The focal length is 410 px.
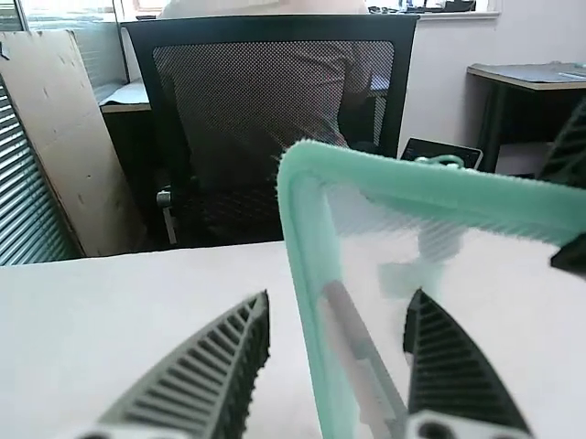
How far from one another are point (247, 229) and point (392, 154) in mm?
293

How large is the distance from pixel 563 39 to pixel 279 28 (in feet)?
6.665

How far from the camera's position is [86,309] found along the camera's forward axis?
409 millimetres

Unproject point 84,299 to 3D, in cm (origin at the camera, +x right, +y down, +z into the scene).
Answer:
(-21.4, 8.2, 42.6)

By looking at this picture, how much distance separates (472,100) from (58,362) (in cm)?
222.6

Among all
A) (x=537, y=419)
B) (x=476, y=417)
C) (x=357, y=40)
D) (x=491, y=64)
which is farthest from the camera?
(x=491, y=64)

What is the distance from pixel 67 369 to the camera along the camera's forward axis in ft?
1.102

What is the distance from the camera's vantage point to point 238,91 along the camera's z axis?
2.113ft

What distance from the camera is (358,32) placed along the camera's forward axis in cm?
59.0

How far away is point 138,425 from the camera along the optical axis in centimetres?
7.9

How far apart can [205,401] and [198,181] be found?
685 millimetres

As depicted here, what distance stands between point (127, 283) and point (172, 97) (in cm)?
33.0

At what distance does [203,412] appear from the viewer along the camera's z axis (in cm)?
8.3

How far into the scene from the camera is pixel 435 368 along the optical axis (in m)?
0.093

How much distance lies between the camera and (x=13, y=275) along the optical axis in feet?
1.577

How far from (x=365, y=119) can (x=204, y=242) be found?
0.371 m

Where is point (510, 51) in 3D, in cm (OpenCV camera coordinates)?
(106.1, -82.2, 202.6)

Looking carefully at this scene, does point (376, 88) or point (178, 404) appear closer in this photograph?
point (178, 404)

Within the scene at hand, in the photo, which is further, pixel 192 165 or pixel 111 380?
pixel 192 165

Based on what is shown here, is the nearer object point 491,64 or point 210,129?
point 210,129

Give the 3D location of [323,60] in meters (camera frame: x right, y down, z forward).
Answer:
(0.046, -0.240, 0.624)

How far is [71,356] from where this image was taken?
0.350 meters

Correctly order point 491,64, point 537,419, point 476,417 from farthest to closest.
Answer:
point 491,64
point 537,419
point 476,417
